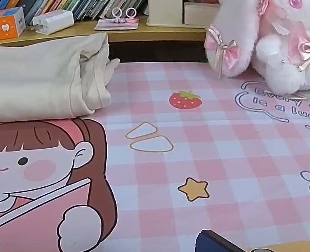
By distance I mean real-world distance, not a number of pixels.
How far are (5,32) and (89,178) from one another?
1.038 feet

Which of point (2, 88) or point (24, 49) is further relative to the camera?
point (24, 49)

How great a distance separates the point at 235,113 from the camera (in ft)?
1.11

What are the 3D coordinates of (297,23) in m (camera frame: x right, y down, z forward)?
(0.177, -0.126, 0.341)

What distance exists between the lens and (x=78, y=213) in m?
0.22

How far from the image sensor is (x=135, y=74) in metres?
0.41

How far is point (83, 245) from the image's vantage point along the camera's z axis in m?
0.20

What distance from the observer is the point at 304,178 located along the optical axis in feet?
0.85

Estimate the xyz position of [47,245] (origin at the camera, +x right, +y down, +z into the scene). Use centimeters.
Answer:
(-7.2, 8.2, 19.5)

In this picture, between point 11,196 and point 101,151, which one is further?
point 101,151

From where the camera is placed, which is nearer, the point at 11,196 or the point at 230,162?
the point at 11,196

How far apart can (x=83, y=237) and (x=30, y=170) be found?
89 mm

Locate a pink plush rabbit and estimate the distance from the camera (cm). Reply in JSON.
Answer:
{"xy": [290, 46], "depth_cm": 35.1}

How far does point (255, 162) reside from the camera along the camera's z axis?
27.4 centimetres

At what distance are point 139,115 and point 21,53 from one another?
0.18m

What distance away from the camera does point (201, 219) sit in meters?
0.22

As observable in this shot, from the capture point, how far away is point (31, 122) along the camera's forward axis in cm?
31.6

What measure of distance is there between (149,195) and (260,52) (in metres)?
0.23
